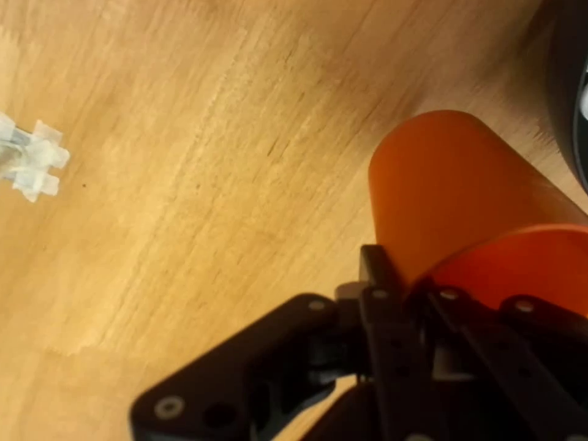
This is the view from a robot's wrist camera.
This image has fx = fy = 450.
Query: Checking: how far is the spot at (109, 381) from my camera right now?
Result: Around 34.8 centimetres
Query: Distance of the spot at (62, 245) from camera < 10 centimetres? Reply YES or NO.
Result: NO
Query: how far is it the spot at (565, 181) to the spot at (288, 416)
Result: Around 23.3 centimetres
Query: Estimate the distance from the camera to the spot at (565, 181).
Result: Around 26.3 centimetres
